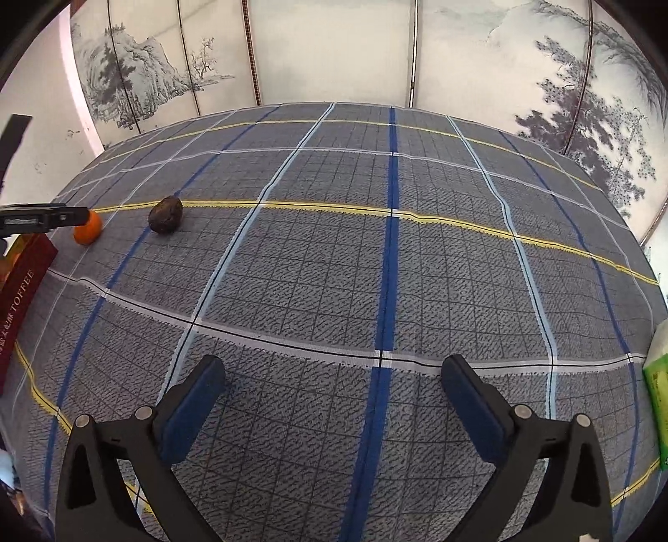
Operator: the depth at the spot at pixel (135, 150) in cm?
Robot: 37
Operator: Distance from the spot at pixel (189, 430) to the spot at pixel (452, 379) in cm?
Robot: 10
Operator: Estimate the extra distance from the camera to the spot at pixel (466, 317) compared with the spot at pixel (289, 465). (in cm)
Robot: 4
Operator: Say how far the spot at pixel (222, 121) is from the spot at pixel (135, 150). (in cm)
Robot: 22
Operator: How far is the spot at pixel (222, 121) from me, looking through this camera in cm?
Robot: 37
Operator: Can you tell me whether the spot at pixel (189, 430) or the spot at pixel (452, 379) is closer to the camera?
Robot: spot at pixel (189, 430)
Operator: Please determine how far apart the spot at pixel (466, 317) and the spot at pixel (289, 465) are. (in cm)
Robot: 12
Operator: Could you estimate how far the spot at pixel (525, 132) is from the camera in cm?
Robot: 47
